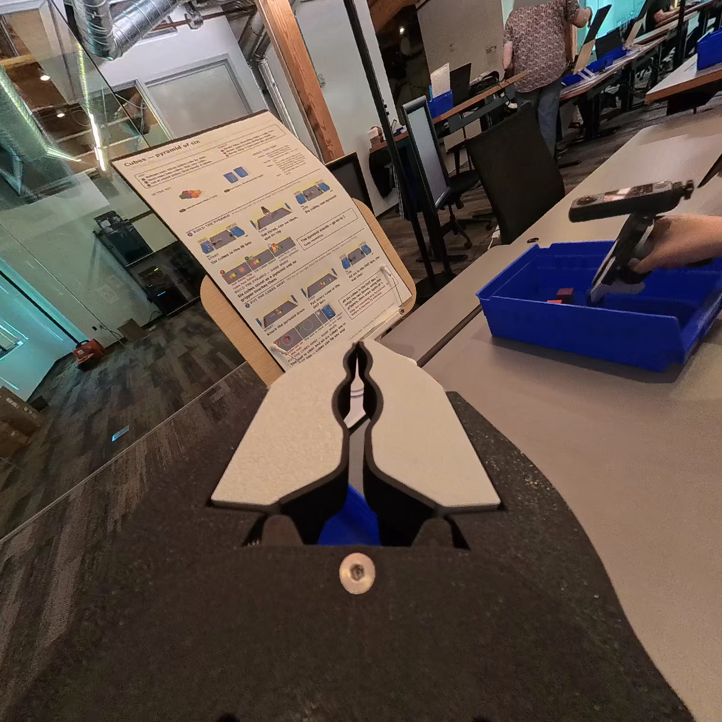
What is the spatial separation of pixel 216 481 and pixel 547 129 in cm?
432.9

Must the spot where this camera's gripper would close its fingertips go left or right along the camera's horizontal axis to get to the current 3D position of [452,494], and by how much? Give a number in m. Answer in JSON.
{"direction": "right", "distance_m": 0.021}

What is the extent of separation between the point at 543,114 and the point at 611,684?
4271mm

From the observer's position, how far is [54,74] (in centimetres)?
211.8

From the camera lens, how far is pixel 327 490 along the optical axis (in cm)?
6.9

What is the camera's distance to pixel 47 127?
3.791 m

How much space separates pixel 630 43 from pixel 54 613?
762.5 centimetres

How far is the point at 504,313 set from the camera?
0.556 meters

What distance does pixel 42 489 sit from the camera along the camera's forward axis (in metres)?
2.490

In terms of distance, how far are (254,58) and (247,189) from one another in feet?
15.893

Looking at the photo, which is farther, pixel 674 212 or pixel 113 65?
pixel 113 65

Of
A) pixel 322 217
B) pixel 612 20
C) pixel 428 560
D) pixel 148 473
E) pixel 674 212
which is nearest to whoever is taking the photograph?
pixel 428 560

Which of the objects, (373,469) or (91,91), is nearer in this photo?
(373,469)

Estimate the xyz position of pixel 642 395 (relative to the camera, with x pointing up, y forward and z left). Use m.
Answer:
(-0.046, 0.408, -0.380)

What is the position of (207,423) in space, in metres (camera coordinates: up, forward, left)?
(-0.465, 2.251, 1.139)

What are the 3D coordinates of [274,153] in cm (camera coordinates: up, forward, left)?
(35.6, 52.1, 14.9)

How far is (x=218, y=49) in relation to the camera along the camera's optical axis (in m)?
3.155

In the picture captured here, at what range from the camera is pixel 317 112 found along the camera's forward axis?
2.631 metres

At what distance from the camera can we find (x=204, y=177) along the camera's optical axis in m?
0.472

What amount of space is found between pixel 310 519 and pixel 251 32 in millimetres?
4911

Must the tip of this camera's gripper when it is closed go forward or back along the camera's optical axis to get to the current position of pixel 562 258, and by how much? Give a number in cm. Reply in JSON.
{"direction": "forward", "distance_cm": 47.3}

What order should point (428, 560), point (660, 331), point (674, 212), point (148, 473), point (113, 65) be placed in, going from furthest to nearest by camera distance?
point (113, 65), point (148, 473), point (674, 212), point (660, 331), point (428, 560)

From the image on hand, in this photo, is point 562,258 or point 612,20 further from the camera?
point 612,20

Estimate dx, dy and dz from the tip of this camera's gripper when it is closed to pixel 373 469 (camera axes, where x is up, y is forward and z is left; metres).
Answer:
(-0.033, -0.073, -0.004)

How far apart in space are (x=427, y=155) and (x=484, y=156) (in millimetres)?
347

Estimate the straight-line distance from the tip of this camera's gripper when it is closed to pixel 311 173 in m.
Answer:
0.507

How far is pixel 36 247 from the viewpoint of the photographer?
4982mm
